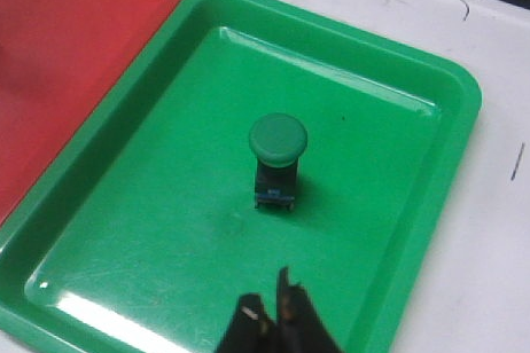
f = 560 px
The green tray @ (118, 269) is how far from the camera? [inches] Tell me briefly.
Looking through the camera, the green tray @ (118, 269) is about 15.4 in away.

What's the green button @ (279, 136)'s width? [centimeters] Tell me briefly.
In reality, the green button @ (279, 136) is 3.6 cm wide.

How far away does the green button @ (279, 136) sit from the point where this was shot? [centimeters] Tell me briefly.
The depth of the green button @ (279, 136) is 35.9 cm.

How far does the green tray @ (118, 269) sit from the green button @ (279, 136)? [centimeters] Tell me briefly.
The straight-line distance between the green button @ (279, 136) and the green tray @ (118, 269) is 14.5 cm.

